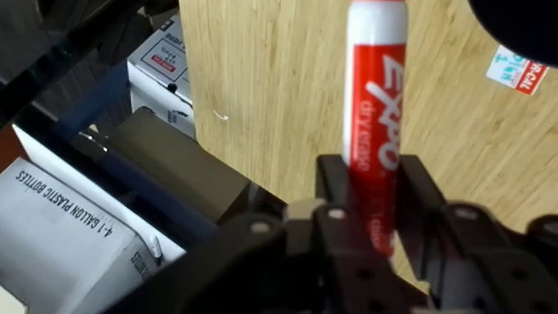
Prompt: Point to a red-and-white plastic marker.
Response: (x=377, y=87)

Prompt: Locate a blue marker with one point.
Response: no blue marker visible

